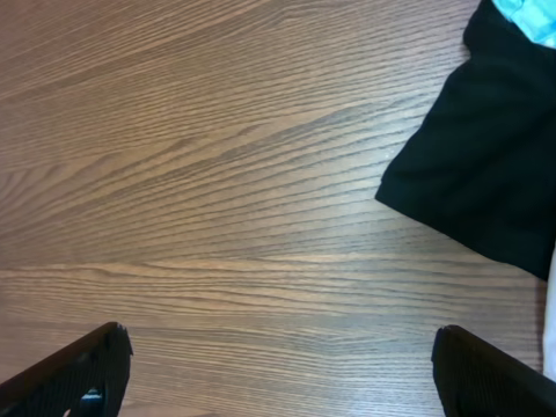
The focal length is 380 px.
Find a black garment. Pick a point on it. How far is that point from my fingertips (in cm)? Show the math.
Where the fingertips would meet: at (279, 345), depth ≈ 9.5 cm
Black garment: at (473, 180), depth ≈ 26.4 cm
Ahead = object depth − fingertip depth = 26.4 − 9.5 = 16.9 cm
Right of the fingertips ≈ 13.6 cm
Down from the fingertips ≈ -5.4 cm
Distance = √(ahead² + right² + down²) = √(16.9² + 13.6² + (-5.4)²) = 22.4 cm
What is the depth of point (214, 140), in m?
0.35
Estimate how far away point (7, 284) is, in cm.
49.4
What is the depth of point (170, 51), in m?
0.36
